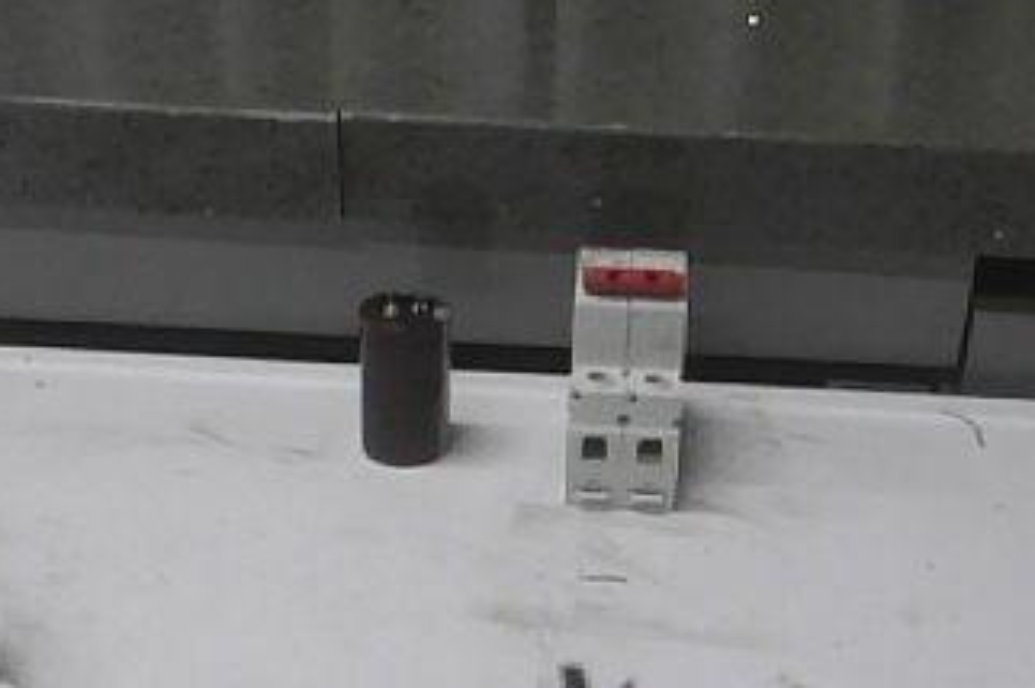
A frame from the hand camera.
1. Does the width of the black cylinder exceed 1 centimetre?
yep
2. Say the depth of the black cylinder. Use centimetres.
50.8
